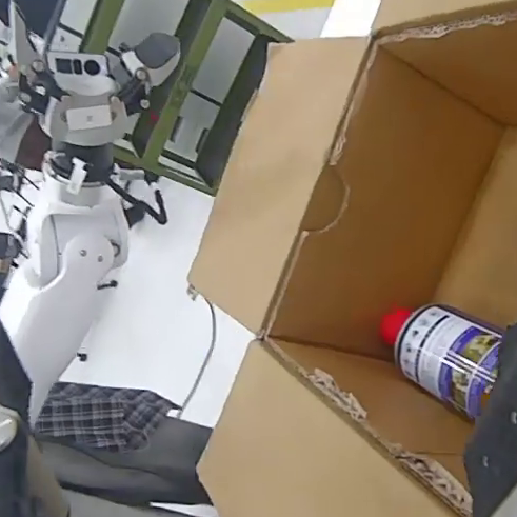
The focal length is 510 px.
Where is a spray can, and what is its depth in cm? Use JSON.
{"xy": [444, 350], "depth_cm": 35.0}
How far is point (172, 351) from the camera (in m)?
2.244
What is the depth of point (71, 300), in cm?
49.9
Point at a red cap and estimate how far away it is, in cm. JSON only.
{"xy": [393, 322], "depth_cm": 41.8}
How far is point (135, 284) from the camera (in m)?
2.925
